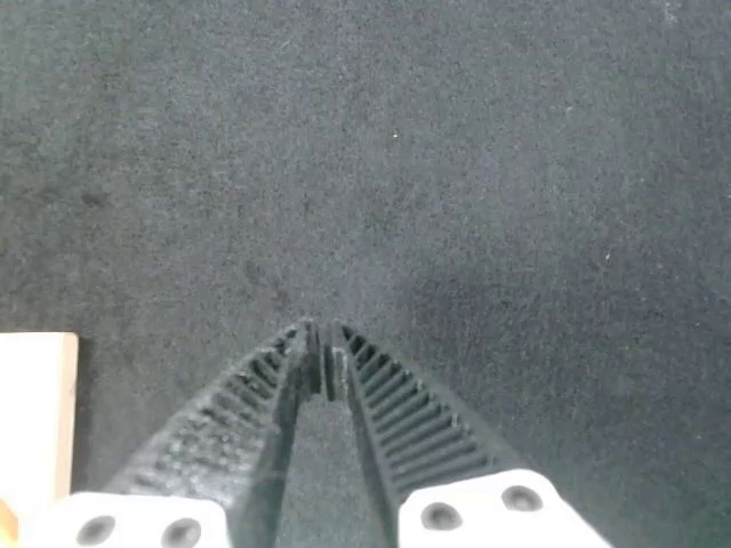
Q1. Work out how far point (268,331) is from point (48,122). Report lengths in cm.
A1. 10.6 cm

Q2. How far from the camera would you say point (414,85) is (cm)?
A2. 17.5 cm

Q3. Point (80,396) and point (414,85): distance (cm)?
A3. 14.9 cm

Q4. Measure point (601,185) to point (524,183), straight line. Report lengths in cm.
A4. 2.4 cm

